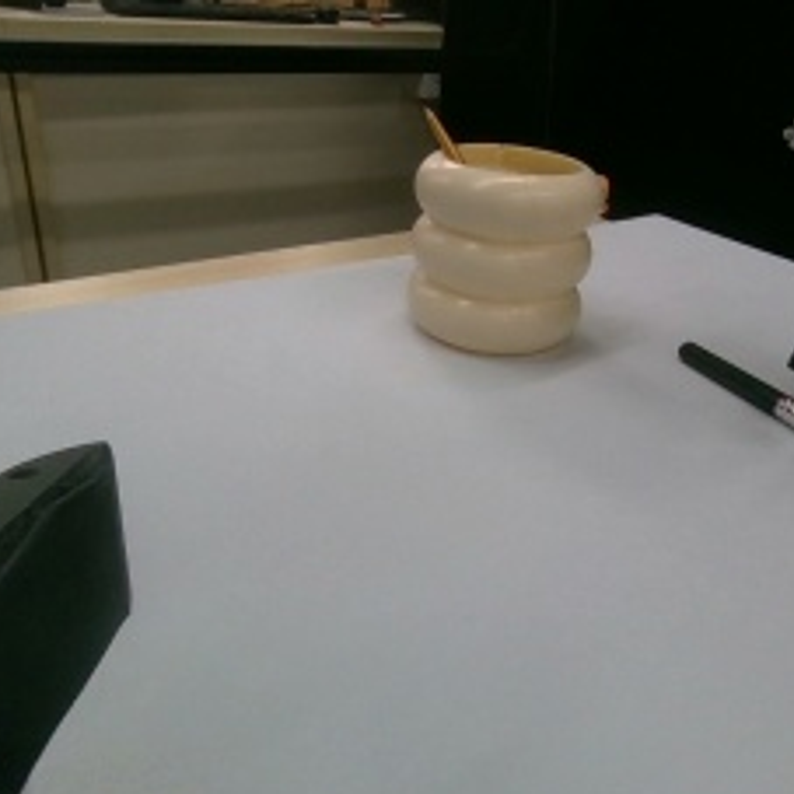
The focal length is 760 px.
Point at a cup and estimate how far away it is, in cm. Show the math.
Position in the image: (512, 201)
Edges: (413, 243), (587, 254)
Size in the image = √((587 - 413)² + (254 - 243)²) = 174 px
True size ≈ 9.5 cm
Depth = focal length × true size / size in the image = 760 × 9.5 / 174 = 41.5 cm
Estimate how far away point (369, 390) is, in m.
0.384
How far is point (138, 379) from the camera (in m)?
0.375
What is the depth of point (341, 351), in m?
0.418
